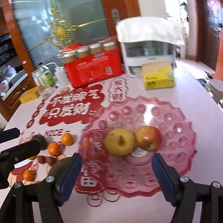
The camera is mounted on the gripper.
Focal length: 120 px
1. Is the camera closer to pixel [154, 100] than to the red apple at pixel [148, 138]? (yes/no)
No
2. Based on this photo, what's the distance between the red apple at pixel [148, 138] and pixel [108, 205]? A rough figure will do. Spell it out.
Eighteen centimetres
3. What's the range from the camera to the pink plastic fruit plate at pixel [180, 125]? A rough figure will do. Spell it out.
Twenty-seven centimetres
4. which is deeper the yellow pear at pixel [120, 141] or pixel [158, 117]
Pixel [158, 117]
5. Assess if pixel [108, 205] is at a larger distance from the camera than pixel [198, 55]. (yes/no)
No
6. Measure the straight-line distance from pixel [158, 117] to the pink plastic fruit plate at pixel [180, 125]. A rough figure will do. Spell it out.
Seven centimetres
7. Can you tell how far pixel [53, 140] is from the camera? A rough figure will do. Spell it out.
Thirty-nine centimetres
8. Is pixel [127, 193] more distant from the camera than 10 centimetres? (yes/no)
Yes
